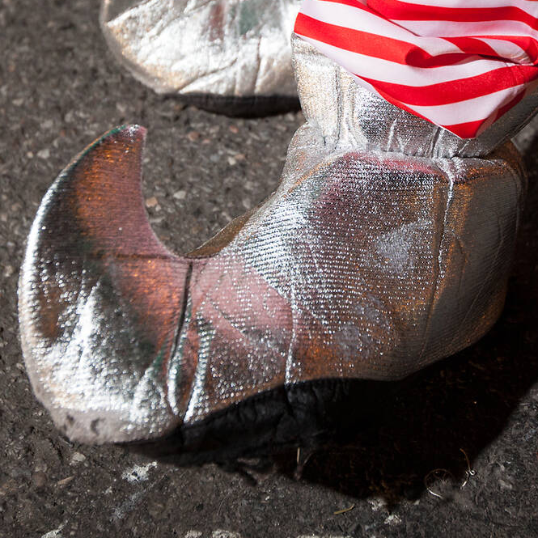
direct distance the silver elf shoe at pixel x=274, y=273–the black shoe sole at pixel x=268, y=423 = 8 centimeters
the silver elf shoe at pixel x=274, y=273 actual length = 29 centimeters
